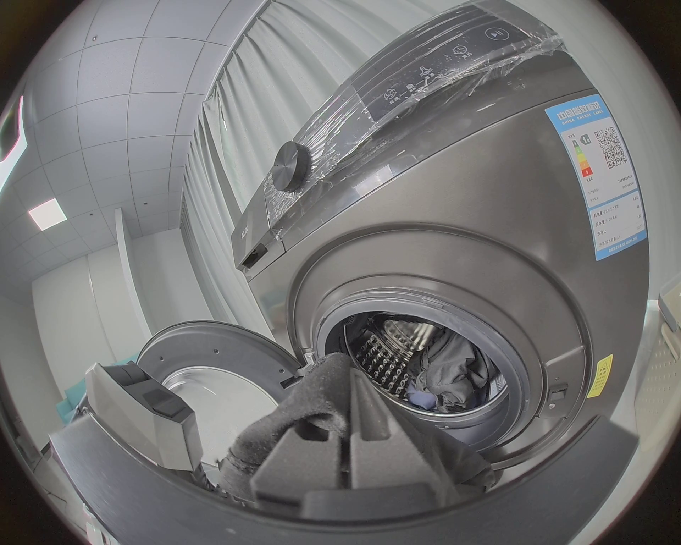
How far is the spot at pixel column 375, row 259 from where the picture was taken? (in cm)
Around 19.0 centimetres.
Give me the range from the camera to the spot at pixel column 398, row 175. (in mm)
Around 136 millimetres.
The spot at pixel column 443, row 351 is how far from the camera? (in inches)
Around 14.3 inches.
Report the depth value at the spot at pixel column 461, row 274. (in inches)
Around 5.5 inches.
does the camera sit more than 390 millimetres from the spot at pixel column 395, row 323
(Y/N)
Y.
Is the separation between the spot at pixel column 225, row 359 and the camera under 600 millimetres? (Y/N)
Y.
